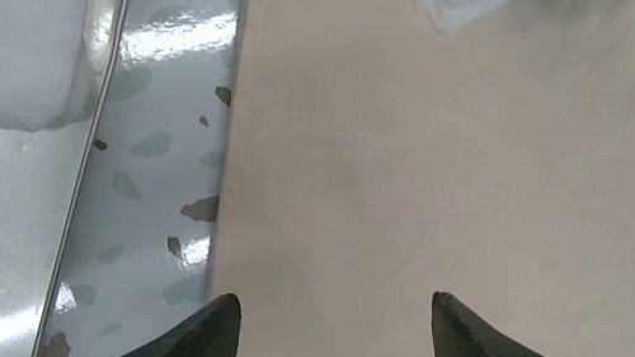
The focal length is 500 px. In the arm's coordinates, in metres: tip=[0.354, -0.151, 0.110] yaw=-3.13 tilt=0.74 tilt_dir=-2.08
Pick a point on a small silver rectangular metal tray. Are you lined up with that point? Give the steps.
Small silver rectangular metal tray: at (15, 181)
Going straight down, the gripper lands at: (259, 231)
Gap right in the picture ≈ -0.093 m
Gap up in the picture ≈ 0.028 m
Picture right, in the arm's axes = (cos(yaw), sin(yaw)) = (cos(-3.13), sin(-3.13)) = (-1.000, -0.012)
Picture up, in the arm's axes = (-sin(yaw), cos(yaw)) = (0.012, -1.000)
Move = gap right · picture right + gap up · picture up = -0.093 · (-1.000, -0.012) + 0.028 · (0.012, -1.000) = (0.093, -0.027) m
New position = tip + move = (0.354, -0.151) + (0.093, -0.027) = (0.447, -0.178) m
Length of the move = √(0.093² + (-0.027)²) = 0.097 m
Lined up (within 0.02 m)? 0.097 ≥ 0.02, so no
